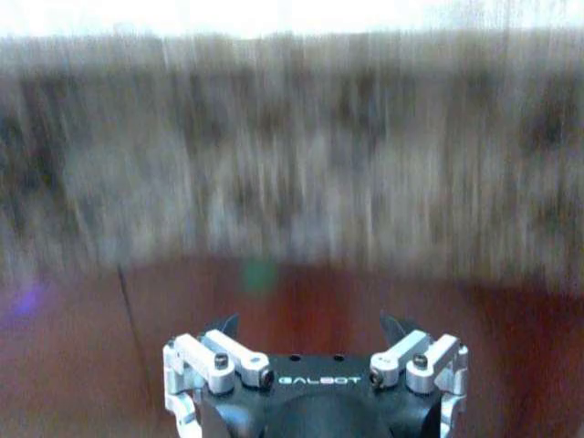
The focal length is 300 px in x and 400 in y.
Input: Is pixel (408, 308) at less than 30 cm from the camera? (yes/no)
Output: no
